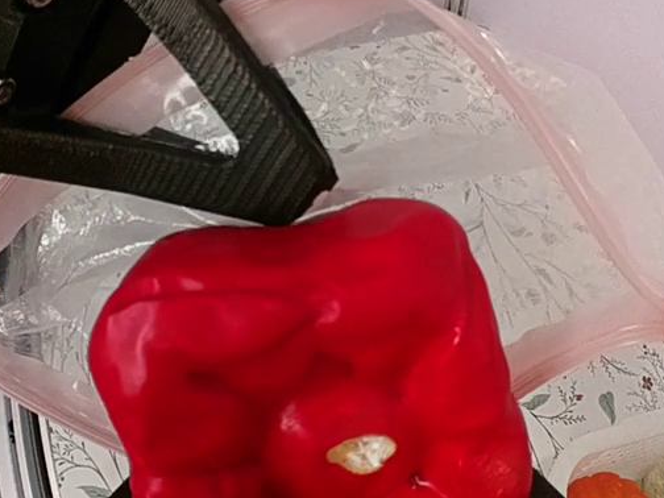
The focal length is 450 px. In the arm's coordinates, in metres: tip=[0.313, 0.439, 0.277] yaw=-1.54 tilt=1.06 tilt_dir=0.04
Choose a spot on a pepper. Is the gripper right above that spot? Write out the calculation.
Pepper: pixel (302, 380)
Where the gripper would land: (332, 452)
Offset right in the image ≈ -0.004 m
Offset up in the image ≈ 0.005 m
Image right, in the arm's axes = (cos(yaw), sin(yaw)) = (cos(-1.54), sin(-1.54)) = (0.031, -1.000)
Image up, in the arm's axes = (-sin(yaw), cos(yaw)) = (1.000, 0.031)
Move = offset right * image right + offset up * image up = -0.004 * (0.031, -1.000) + 0.005 * (1.000, 0.031) = (0.005, 0.004) m
Target = tip + move = (0.313, 0.439) + (0.005, 0.004) = (0.318, 0.443) m
Distance to move = sqrt(0.005^2 + 0.004^2) = 0.006 m
Lined up (within 0.02 m)? 0.006 < 0.02, so yes
